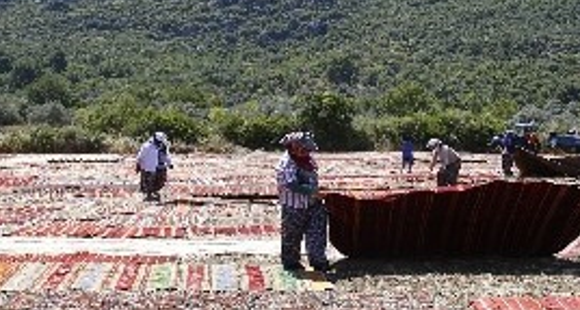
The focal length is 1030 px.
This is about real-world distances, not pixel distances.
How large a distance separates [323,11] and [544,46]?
1651 centimetres

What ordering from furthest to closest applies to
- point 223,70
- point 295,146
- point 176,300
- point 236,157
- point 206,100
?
1. point 223,70
2. point 206,100
3. point 236,157
4. point 295,146
5. point 176,300

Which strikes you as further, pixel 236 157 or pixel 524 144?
pixel 236 157

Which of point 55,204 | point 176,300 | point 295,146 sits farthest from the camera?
point 55,204

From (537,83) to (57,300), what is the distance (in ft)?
156

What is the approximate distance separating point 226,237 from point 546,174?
11.9m

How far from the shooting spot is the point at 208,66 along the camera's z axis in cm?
6210

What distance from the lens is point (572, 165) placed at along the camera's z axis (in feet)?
70.0

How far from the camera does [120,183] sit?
19.3 metres

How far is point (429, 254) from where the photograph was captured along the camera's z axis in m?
9.48

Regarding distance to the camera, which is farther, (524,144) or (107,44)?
(107,44)

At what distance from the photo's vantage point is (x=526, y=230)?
31.1 feet

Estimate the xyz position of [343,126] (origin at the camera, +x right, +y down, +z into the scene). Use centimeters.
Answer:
(186, -98, 3590)

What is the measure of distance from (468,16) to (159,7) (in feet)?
74.7

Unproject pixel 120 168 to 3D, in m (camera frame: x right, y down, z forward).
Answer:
(-3.91, 0.31, 24.28)

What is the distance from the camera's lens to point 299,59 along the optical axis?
61214mm

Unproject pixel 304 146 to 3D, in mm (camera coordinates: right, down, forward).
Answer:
(127, -75, 9006)

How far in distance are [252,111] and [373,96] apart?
359 inches

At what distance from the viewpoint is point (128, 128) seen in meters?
38.4

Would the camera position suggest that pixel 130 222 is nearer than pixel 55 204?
Yes

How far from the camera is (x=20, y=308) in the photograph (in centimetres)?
709

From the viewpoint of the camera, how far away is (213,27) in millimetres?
69242

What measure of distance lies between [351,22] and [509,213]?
190ft
